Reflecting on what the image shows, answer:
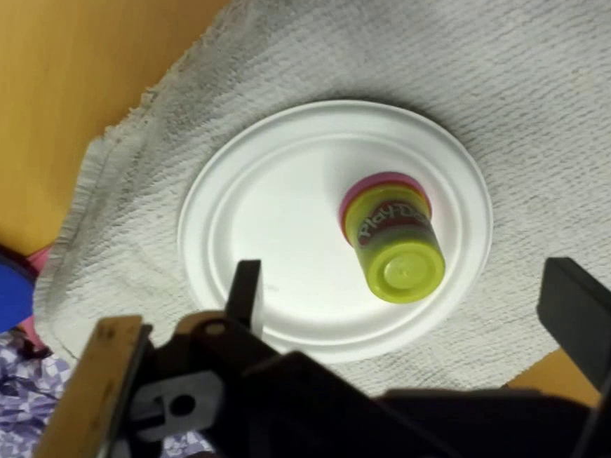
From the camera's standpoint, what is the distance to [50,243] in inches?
18.29

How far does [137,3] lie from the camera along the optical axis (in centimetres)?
37.0

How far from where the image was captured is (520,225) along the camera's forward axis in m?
0.30

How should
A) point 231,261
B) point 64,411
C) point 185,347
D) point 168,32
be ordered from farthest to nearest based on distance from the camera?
point 168,32
point 231,261
point 185,347
point 64,411

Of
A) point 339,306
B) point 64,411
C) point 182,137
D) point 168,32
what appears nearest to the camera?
point 64,411

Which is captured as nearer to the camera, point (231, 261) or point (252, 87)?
point (252, 87)

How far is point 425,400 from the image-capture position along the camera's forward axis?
94 mm

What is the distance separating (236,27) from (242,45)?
1.3 centimetres

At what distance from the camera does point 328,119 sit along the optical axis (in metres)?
0.25

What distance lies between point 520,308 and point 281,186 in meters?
0.18

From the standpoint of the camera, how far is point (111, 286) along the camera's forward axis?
297mm

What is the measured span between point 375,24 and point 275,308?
0.17 m

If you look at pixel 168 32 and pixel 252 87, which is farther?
pixel 168 32

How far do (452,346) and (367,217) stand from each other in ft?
0.46

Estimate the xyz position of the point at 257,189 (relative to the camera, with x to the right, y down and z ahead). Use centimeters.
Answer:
(-2.6, -2.1, 27.4)

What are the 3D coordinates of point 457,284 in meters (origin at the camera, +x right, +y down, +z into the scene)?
(0.090, 0.033, 0.305)

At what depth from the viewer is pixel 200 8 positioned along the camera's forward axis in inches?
14.53

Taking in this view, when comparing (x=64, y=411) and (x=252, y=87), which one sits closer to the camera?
(x=64, y=411)

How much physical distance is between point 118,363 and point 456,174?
0.21m

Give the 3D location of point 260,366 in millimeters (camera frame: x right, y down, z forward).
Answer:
(-8, 25, 93)

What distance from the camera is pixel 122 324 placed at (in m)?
0.11

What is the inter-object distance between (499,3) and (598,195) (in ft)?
0.42

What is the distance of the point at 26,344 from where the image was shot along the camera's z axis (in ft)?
1.68
